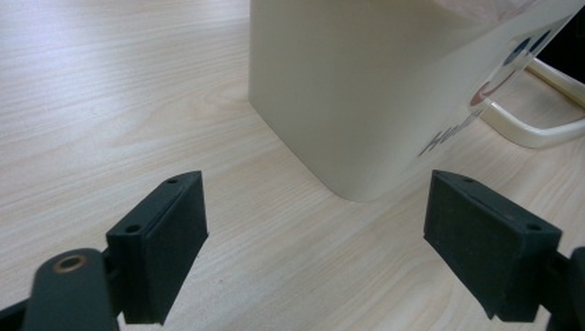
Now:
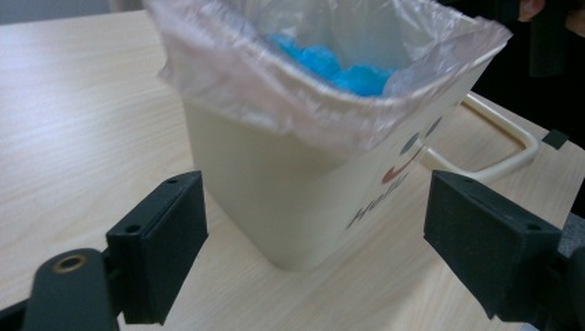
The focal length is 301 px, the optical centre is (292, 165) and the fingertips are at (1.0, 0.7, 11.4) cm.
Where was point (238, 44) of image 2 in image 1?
out of view
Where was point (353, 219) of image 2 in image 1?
[427, 147]
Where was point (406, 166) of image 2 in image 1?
[493, 91]
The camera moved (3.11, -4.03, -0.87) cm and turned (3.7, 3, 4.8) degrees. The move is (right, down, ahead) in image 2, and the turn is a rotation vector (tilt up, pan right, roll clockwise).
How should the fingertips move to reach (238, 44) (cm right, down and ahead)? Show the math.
In image 1: out of view, so can't triangulate
Depth by eye ≈ 10.9 cm
Right of the camera = (x - centre x) × depth / focal length = (238 - 292) × 10.9 / 301 = -2.0 cm
Down from the camera = (y - centre y) × depth / focal length = (44 - 165) × 10.9 / 301 = -4.4 cm
From the fingertips = (right, down, depth) - fingertips = (-2.0, -4.4, 10.9) - (1.0, 0.7, 11.4) = (-3.0, -5.1, -0.5) cm
Between the fingers? no
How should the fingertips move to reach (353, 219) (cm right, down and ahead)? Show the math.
In image 1: (427, 147)
Lens distortion: small
Without the rotation = (427, 147) rotated by (-3.7, -3, -4.8) degrees = (407, 156)
Parallax in y = 156 - 219 = -63 px
Pixels from centre = 156 - 165 = -9 px
Depth = (focal length × move down - pixels from centre × move ahead) / parallax = (301 × (-4.03) - (-9) × (-0.87)) / (-63) = (-1213.03 - 7.83) / (-63) = -1220.86 / (-63) = 19.4 cm
Right of the camera = (x - centre x) × depth / focal length = (353 - 292) × 19.4 / 301 = 3.9 cm
Down from the camera = (y - centre y) × depth / focal length = (219 - 165) × 19.4 / 301 = 3.5 cm
From the fingertips = (right, down, depth) - fingertips = (3.9, 3.5, 19.4) - (1.0, 0.7, 11.4) = (2.9, 2.8, 8.0) cm
Between the fingers? no
